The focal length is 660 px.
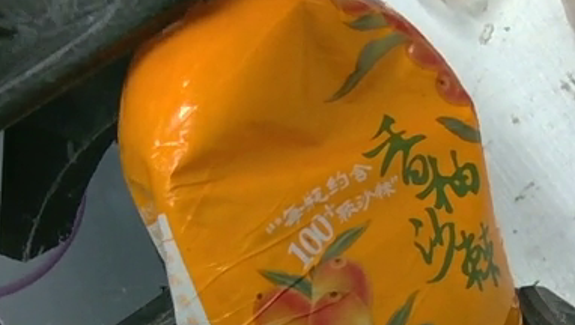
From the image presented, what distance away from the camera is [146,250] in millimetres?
495

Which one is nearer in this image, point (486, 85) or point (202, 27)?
point (202, 27)

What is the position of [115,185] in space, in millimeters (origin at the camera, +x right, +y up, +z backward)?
(-130, -19, -527)

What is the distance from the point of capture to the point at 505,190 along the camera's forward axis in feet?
1.100

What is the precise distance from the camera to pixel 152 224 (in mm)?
104

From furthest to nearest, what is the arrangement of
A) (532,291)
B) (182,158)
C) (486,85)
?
(486,85), (532,291), (182,158)

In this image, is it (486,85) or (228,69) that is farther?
(486,85)

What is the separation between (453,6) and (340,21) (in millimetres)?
279

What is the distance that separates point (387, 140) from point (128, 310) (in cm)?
43.0

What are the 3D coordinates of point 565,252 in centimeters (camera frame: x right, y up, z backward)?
(13.9, -4.5, -31.1)

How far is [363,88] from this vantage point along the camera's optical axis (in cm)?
10.9

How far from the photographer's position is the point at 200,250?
99 mm

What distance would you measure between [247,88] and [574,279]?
262mm

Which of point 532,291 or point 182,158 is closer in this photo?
point 182,158

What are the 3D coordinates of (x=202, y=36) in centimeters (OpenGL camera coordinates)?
(-1.2, 1.9, -10.3)

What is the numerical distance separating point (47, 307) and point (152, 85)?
504mm

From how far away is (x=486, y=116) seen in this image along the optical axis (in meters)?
0.347

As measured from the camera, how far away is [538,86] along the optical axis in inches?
13.03

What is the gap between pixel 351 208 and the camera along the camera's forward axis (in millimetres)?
102

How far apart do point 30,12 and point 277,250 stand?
5.0 cm

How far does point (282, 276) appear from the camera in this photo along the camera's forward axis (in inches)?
3.85

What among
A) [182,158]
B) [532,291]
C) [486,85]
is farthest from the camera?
[486,85]

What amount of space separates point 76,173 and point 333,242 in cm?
11.3
